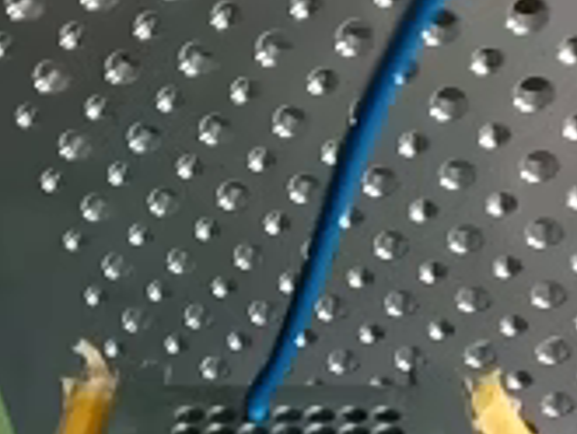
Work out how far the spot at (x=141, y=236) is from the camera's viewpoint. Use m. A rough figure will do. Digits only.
0.30

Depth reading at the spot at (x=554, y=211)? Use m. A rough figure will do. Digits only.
0.27

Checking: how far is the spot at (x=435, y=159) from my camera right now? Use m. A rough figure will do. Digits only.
0.27

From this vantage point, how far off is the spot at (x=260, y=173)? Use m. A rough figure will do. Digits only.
0.28

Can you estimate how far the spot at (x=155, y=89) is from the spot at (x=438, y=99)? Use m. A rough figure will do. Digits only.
0.07

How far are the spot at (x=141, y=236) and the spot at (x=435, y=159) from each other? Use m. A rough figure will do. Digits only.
0.09

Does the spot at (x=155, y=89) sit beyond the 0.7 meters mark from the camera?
no

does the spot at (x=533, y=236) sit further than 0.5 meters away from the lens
no

